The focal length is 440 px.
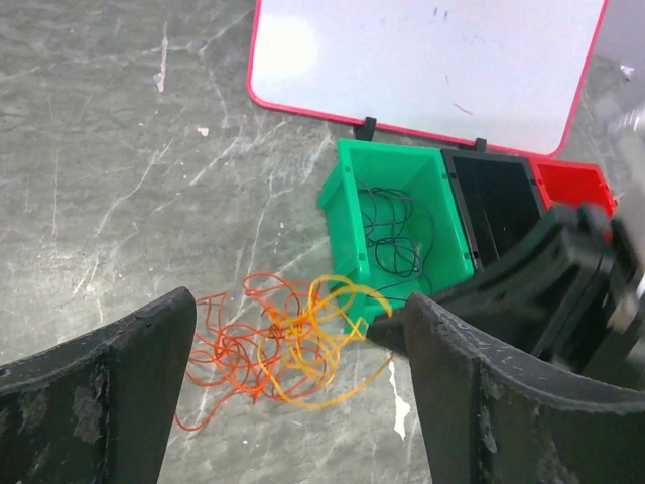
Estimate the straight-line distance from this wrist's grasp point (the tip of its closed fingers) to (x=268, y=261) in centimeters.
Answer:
29.3

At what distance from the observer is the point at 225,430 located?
1.195 ft

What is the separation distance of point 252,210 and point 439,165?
0.202 m

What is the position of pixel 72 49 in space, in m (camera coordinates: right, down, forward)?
(-0.269, -0.206, 0.460)

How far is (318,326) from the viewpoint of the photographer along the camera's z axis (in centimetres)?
42.6

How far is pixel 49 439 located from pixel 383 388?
1.273 ft

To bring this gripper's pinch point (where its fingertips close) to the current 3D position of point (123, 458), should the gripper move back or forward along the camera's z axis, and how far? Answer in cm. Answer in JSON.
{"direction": "back", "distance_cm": 5.5}

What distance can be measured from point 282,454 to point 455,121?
0.423 metres

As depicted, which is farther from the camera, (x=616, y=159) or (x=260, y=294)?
(x=616, y=159)

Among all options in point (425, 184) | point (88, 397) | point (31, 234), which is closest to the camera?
point (88, 397)

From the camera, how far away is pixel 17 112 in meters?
0.413

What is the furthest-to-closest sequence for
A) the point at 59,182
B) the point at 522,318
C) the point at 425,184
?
the point at 425,184
the point at 59,182
the point at 522,318

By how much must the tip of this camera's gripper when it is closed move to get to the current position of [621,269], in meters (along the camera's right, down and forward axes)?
(0.124, -0.008, 0.020)

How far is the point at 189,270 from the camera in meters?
0.408

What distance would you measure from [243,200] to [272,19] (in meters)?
0.201

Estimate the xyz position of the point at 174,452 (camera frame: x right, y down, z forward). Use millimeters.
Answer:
(-119, 170, 346)

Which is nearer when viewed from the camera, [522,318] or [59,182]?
[522,318]

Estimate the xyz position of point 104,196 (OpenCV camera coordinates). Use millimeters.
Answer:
(-207, -44, 409)

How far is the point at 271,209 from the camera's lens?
1.517 ft

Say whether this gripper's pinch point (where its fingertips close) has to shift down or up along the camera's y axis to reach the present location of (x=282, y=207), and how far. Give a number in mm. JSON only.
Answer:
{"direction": "up", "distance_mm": 56}

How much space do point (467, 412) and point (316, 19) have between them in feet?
1.582

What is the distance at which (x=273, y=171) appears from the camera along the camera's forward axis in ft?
1.582

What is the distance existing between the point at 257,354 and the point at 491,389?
1.120 feet

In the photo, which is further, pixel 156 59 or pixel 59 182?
pixel 156 59

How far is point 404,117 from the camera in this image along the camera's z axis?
0.528m

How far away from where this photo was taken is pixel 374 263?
472mm

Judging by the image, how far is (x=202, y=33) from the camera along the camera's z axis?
52.7 cm
